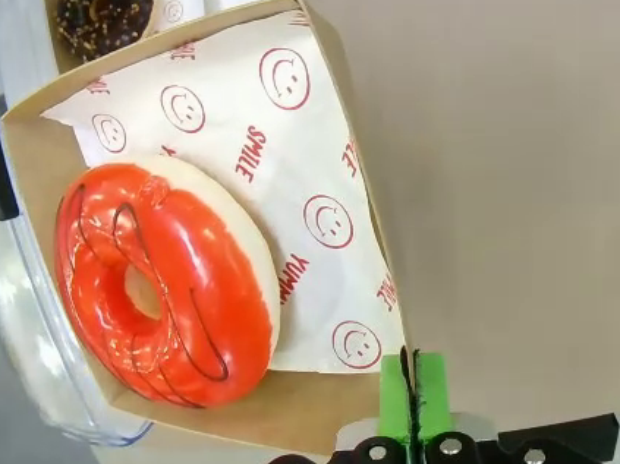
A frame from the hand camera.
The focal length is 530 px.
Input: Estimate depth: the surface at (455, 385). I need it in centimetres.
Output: 44cm
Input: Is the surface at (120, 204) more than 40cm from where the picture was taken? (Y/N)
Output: N
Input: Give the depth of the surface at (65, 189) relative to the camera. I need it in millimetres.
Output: 189mm
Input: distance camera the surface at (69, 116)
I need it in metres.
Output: 0.19m
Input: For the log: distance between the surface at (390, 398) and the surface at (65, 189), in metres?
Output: 0.14m
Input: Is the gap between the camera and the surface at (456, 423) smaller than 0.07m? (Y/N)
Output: N
